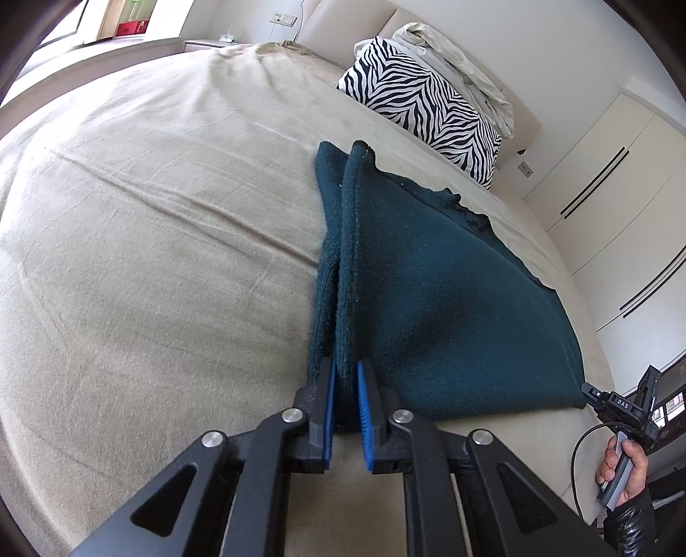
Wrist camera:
The distance from the camera to point <464, 345> exceeds that to point <353, 354> by 51 millimetres.
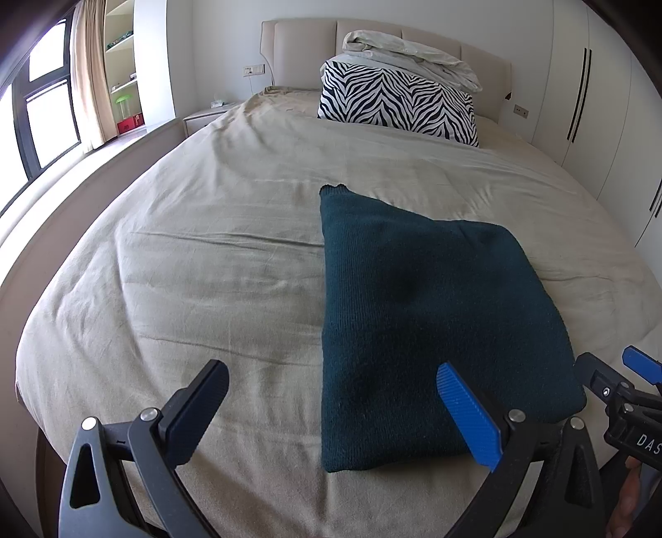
The distance from the camera to point <425, 195> exceeds that to point <311, 208> by 51 millimetres.
